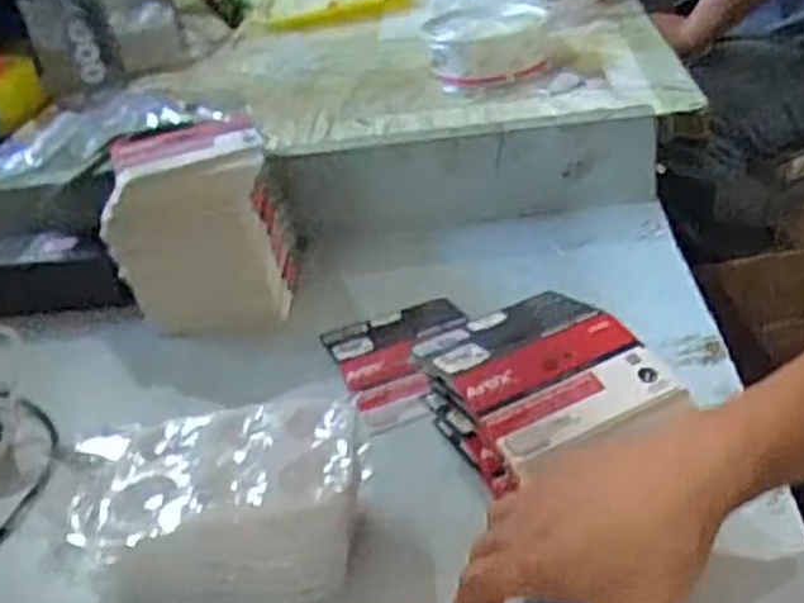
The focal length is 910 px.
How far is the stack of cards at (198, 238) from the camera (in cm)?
69.1
